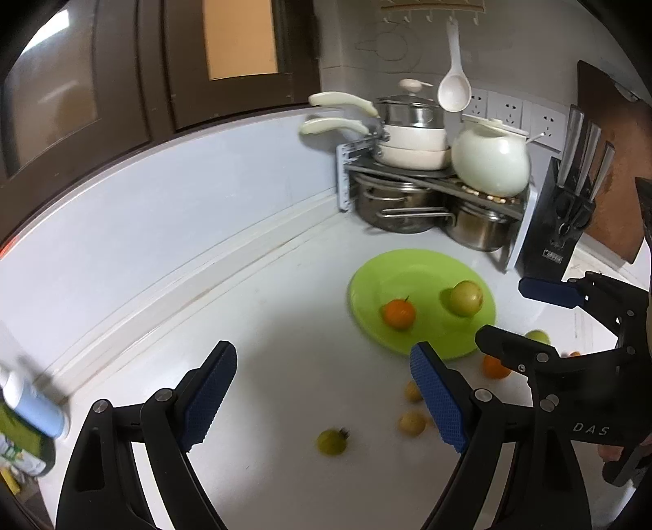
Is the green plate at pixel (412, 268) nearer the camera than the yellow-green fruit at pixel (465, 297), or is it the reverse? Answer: the yellow-green fruit
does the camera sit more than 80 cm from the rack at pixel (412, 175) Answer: no
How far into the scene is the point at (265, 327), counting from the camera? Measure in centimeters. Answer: approx. 33.7 cm
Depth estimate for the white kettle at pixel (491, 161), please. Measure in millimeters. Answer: approx. 297 mm
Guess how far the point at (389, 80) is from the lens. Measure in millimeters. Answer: approx. 422 mm
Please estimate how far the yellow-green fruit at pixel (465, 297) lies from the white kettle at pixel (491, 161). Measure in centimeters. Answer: approx. 21.9 cm
